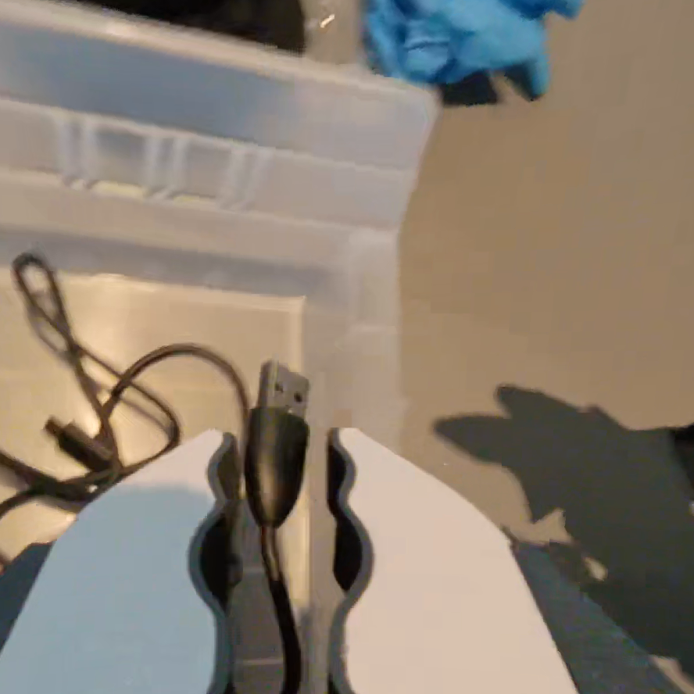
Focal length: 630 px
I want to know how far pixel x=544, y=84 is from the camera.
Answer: Approximately 0.352 meters.
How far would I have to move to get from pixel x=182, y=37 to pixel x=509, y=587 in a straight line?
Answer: Approximately 0.141 meters.
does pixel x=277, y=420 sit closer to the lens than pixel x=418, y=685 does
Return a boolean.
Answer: False
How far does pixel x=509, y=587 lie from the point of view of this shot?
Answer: Approximately 0.083 meters.
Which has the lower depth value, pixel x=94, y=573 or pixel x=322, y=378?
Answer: Pixel x=94, y=573.
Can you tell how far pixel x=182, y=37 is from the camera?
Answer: Approximately 0.162 meters.
